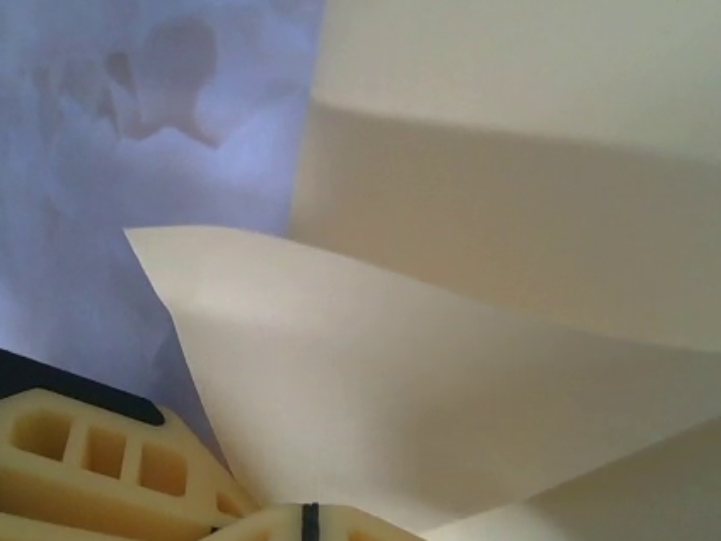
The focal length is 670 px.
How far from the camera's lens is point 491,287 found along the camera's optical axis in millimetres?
105

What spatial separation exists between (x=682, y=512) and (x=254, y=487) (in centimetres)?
7.2

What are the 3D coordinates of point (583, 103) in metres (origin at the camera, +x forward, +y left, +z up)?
(0.096, -0.031, 0.023)

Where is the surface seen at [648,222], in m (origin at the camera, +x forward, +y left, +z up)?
(0.092, -0.038, 0.006)

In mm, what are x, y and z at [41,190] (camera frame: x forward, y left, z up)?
(182, 89, 22)

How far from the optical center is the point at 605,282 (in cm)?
9.5

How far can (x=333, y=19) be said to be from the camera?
12.0 centimetres

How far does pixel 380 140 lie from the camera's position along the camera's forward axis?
0.116m

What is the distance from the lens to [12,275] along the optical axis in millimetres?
193

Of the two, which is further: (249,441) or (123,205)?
(123,205)

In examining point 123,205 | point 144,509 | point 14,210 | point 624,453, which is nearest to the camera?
point 624,453

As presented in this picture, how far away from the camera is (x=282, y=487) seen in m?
0.121

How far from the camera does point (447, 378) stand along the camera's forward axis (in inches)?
4.20

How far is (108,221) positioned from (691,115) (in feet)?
0.422

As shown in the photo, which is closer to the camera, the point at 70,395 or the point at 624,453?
the point at 624,453

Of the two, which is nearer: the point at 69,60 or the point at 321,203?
the point at 321,203

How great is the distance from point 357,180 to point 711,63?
5.5 centimetres

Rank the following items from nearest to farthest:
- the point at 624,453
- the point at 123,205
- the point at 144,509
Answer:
1. the point at 624,453
2. the point at 144,509
3. the point at 123,205

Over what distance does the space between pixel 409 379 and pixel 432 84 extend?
1.88 inches

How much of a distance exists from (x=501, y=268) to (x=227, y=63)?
0.072 meters

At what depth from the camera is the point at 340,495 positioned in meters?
0.115

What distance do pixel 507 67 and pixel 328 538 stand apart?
7.1 cm

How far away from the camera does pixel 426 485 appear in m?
0.109
